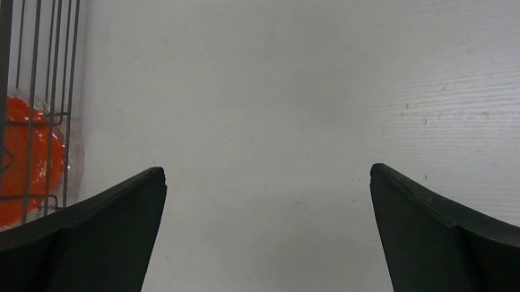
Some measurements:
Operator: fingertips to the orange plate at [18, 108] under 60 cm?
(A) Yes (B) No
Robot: A
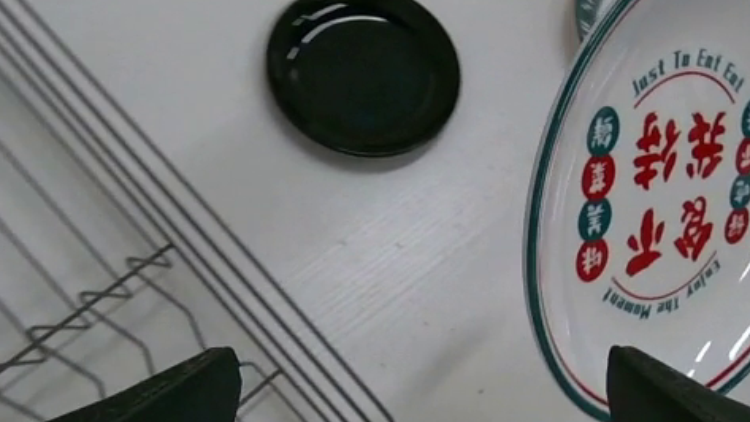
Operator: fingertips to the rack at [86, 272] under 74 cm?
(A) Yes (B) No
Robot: A
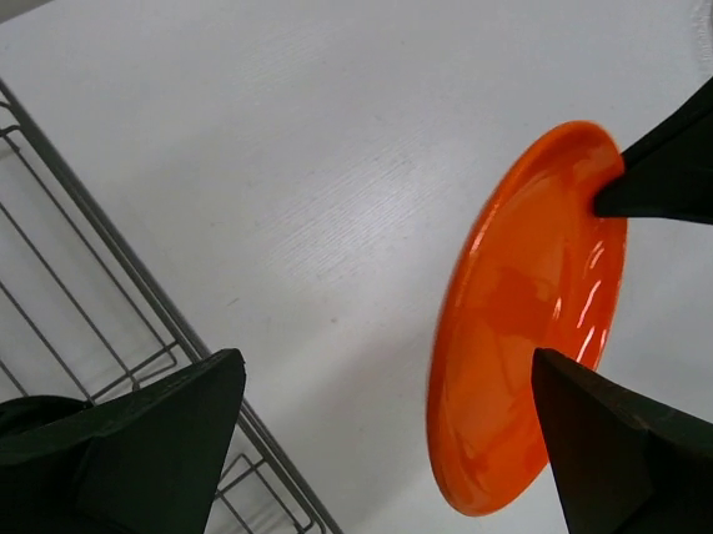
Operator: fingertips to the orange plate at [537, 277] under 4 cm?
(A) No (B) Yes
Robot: A
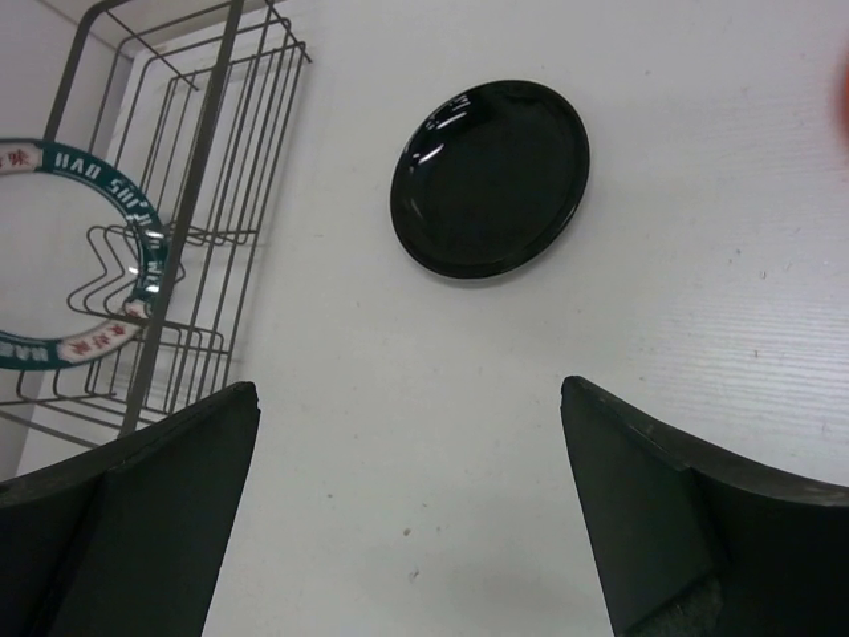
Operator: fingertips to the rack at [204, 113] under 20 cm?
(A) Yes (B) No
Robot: B
